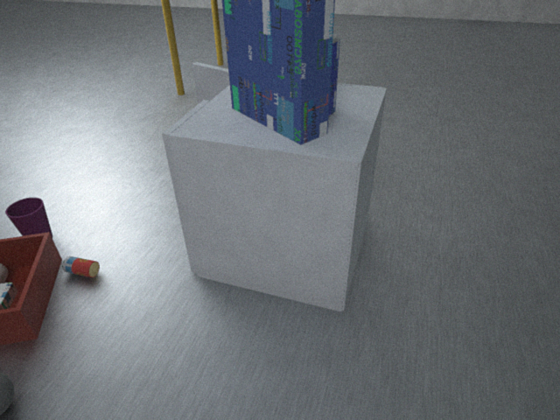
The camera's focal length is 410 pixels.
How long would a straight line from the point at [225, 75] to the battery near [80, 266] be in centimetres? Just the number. 48.8
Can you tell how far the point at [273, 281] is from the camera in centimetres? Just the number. 74.2
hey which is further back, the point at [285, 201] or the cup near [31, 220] cup near [31, 220]
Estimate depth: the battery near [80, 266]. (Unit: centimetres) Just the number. 79.5
